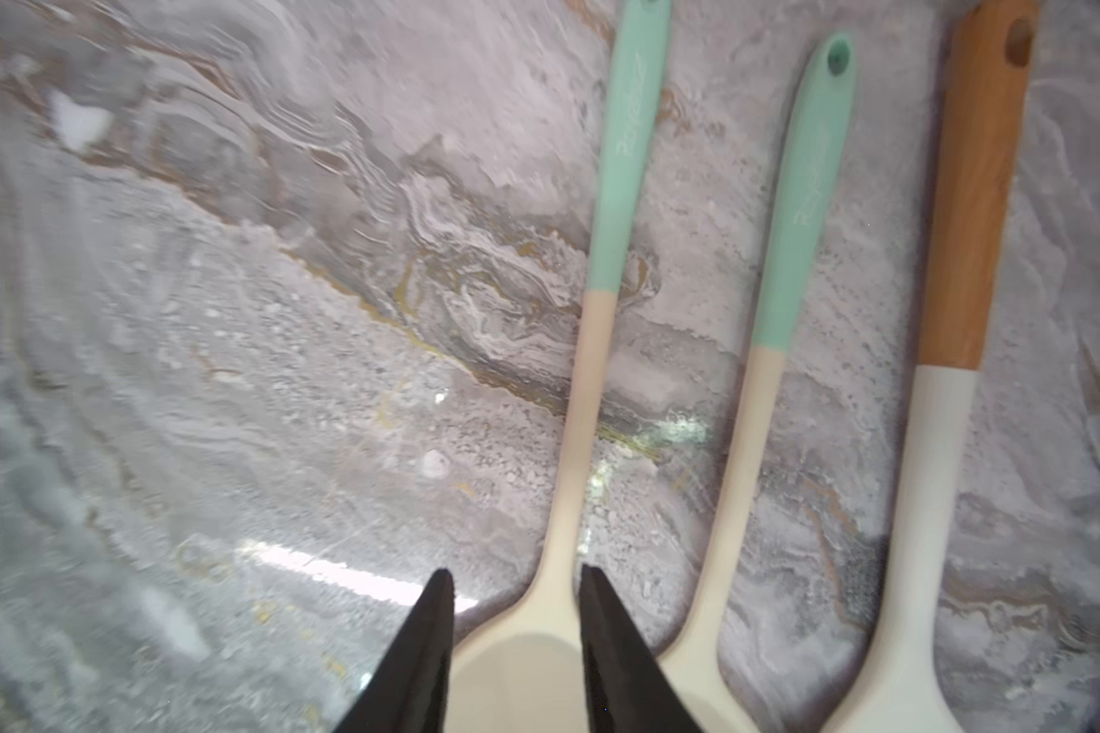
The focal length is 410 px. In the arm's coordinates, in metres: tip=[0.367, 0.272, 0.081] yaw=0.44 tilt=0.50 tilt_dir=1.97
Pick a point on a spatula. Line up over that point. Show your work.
Spatula: at (894, 700)
Going straight down, the gripper lands at: (512, 505)
Offset right in the image ≈ 0.140 m
Offset up in the image ≈ -0.064 m
Image right, in the arm's axes = (cos(yaw), sin(yaw)) = (cos(0.44), sin(0.44)) = (0.905, 0.426)
Image up, in the arm's axes = (-sin(yaw), cos(yaw)) = (-0.426, 0.905)
Move = offset right × image right + offset up × image up = 0.140 × (0.905, 0.426) + (-0.064) × (-0.426, 0.905) = (0.154, 0.002) m
New position = tip + move = (0.367, 0.272) + (0.154, 0.002) = (0.521, 0.274) m
Length of the move = √(0.154² + 0.002²) = 0.154 m
Lined up before the move (within 0.02 m)? 0.154 ≥ 0.02, so no
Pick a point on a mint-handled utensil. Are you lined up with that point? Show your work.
Mint-handled utensil: at (820, 115)
Going straight down, the gripper lands at: (512, 505)
Offset right in the image ≈ 0.110 m
Offset up in the image ≈ 0.134 m
Image right, in the arm's axes = (cos(yaw), sin(yaw)) = (cos(0.44), sin(0.44)) = (0.905, 0.426)
Image up, in the arm's axes = (-sin(yaw), cos(yaw)) = (-0.426, 0.905)
Move = offset right × image right + offset up × image up = 0.110 × (0.905, 0.426) + 0.134 × (-0.426, 0.905) = (0.042, 0.168) m
New position = tip + move = (0.367, 0.272) + (0.042, 0.168) = (0.409, 0.440) m
Length of the move = √(0.042² + 0.168²) = 0.173 m
Lined up (within 0.02 m)? 0.173 ≥ 0.02, so no
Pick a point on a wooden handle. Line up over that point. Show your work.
Wooden handle: at (996, 31)
Going straight down, the gripper lands at: (512, 505)
Offset right in the image ≈ 0.168 m
Offset up in the image ≈ 0.160 m
Image right, in the arm's axes = (cos(yaw), sin(yaw)) = (cos(0.44), sin(0.44)) = (0.905, 0.426)
Image up, in the arm's axes = (-sin(yaw), cos(yaw)) = (-0.426, 0.905)
Move = offset right × image right + offset up × image up = 0.168 × (0.905, 0.426) + 0.160 × (-0.426, 0.905) = (0.084, 0.216) m
New position = tip + move = (0.367, 0.272) + (0.084, 0.216) = (0.451, 0.488) m
Length of the move = √(0.084² + 0.216²) = 0.232 m
Lined up before the move (within 0.02 m)? 0.232 ≥ 0.02, so no
